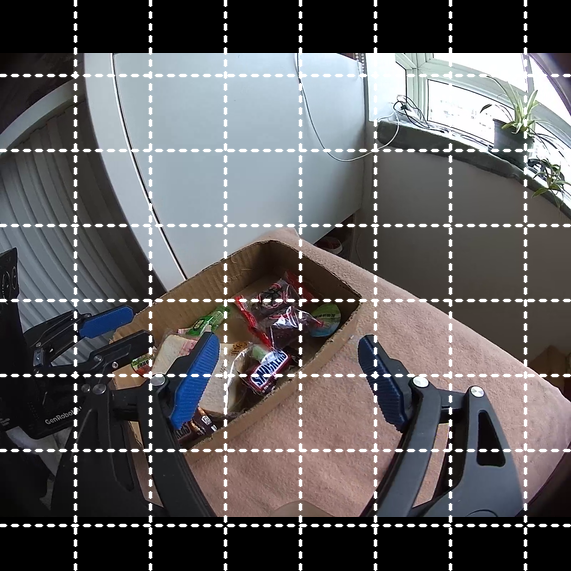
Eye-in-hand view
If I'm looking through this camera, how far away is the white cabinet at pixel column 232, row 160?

Seen from the camera, the white cabinet at pixel column 232, row 160 lies at a depth of 310 mm.

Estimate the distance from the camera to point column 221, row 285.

Seen from the camera, point column 221, row 285 lies at a depth of 289 mm.

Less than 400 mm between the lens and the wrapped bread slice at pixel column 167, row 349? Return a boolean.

true

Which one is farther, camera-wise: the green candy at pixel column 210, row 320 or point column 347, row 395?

Measured from the camera, the farther of the green candy at pixel column 210, row 320 and point column 347, row 395 is the green candy at pixel column 210, row 320.

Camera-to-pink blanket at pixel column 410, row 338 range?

The depth of the pink blanket at pixel column 410, row 338 is 235 mm.

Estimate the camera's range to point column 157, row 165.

Point column 157, row 165 lies at roughly 227 mm from the camera.

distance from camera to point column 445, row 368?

The camera sees point column 445, row 368 at a depth of 197 mm.

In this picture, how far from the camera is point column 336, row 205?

Point column 336, row 205 sits 603 mm from the camera.

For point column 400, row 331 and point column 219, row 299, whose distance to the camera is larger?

As for point column 400, row 331 and point column 219, row 299, the farther away is point column 219, row 299.

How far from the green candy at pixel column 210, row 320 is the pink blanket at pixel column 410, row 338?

The green candy at pixel column 210, row 320 lies at a distance from the pink blanket at pixel column 410, row 338 of about 257 mm.

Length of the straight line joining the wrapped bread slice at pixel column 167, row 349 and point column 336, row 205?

The wrapped bread slice at pixel column 167, row 349 and point column 336, row 205 are 560 mm apart.

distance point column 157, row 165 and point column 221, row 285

The estimated distance from point column 221, row 285 to point column 157, row 165 is 190 mm.

